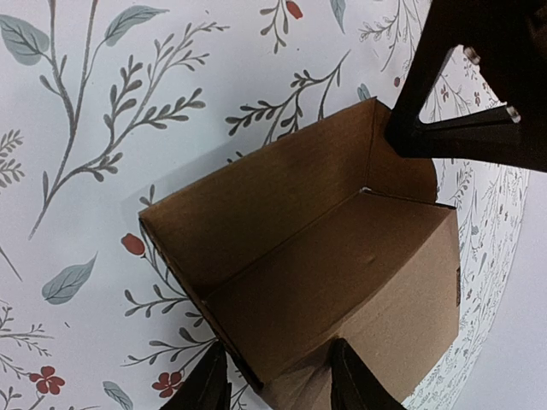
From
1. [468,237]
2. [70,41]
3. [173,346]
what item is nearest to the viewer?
[70,41]

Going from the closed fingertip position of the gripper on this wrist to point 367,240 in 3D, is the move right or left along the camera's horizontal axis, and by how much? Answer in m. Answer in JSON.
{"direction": "right", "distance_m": 0.038}

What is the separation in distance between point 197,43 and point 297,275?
10.5 centimetres

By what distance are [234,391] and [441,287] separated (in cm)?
12.7

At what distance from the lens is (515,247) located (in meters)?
0.417

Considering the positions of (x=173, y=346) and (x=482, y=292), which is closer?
(x=173, y=346)

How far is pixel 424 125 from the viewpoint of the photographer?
11.2cm

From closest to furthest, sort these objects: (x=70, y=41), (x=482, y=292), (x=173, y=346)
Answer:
(x=70, y=41), (x=173, y=346), (x=482, y=292)

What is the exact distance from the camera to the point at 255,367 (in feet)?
0.273

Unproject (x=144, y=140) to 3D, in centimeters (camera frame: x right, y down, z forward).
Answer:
(-5.0, -2.4, 10.4)

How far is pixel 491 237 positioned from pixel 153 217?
1.307 feet

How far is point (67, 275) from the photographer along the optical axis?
0.311ft

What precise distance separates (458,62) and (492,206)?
0.622 ft

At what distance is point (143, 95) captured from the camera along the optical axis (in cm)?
10.0

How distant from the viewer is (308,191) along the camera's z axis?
0.441ft

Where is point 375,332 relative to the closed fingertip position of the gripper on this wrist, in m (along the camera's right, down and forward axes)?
(0.038, -0.003, 0.007)

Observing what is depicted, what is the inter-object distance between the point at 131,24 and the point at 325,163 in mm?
106

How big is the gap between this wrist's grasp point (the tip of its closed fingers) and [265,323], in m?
0.012

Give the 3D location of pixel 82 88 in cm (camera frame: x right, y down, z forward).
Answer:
(-7.2, -4.3, 8.7)

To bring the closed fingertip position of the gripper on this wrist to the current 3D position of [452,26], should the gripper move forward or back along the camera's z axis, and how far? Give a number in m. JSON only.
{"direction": "back", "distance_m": 0.034}

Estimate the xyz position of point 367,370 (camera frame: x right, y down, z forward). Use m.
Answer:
(0.026, 0.046, 0.069)

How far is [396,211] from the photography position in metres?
0.130

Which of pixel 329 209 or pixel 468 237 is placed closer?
pixel 329 209

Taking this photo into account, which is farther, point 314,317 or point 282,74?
point 282,74

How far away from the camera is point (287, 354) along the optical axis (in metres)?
0.085

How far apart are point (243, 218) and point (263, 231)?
0.012 meters

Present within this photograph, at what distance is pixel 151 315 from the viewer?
0.378ft
